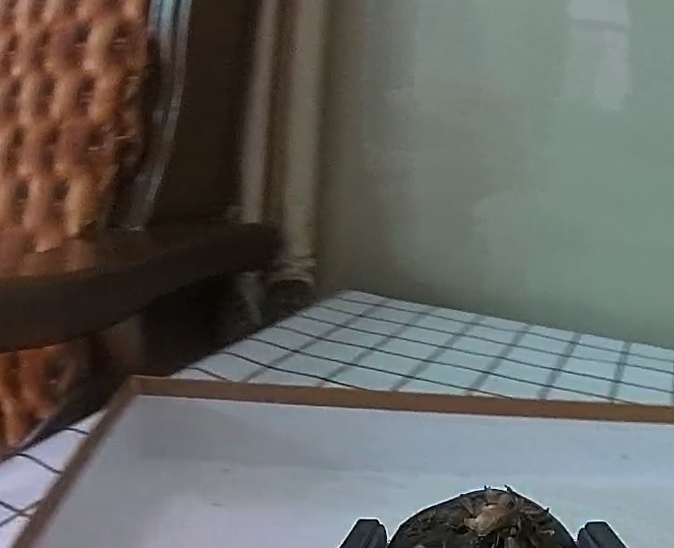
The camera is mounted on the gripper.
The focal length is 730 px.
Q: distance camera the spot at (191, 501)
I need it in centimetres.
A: about 34.1 cm
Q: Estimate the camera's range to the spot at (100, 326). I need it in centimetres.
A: about 51.9 cm
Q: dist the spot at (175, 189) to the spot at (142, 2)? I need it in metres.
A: about 0.185 m
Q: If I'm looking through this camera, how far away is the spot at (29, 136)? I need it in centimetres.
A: about 68.8 cm
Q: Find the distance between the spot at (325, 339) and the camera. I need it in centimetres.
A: about 60.4 cm
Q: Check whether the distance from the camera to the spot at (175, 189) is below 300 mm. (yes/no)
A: no
